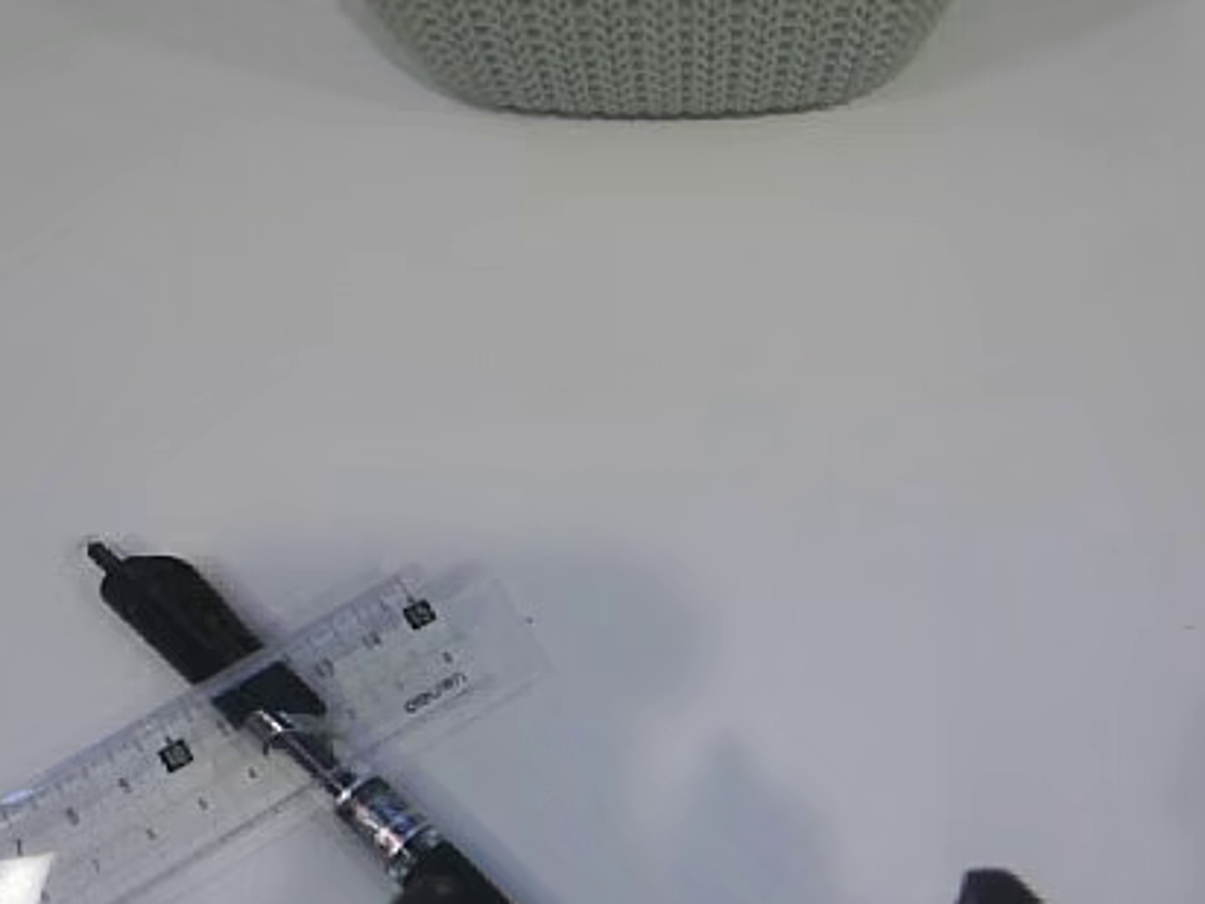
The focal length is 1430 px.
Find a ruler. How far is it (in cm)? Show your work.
Position in the image: (419, 650)
Edges: (82, 752), (156, 881)
Apparent size = √((156 - 82)² + (881 - 752)²) = 149 px
True size ≈ 2.8 cm
Distance from the camera = focal length · true size / apparent size = 1430 · 2.8 / 149 = 26.9 cm
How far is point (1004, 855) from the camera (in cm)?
26.5
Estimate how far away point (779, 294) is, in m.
0.312
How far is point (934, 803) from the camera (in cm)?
26.8
